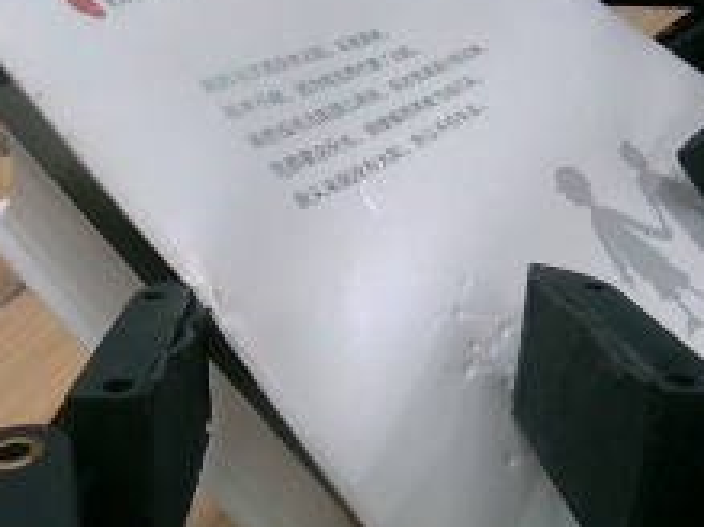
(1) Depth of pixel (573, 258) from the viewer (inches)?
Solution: 4.8 inches
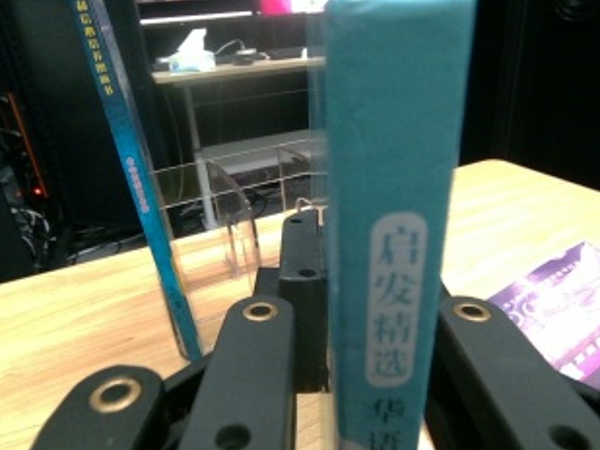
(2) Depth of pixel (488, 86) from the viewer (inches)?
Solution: 58.7 inches
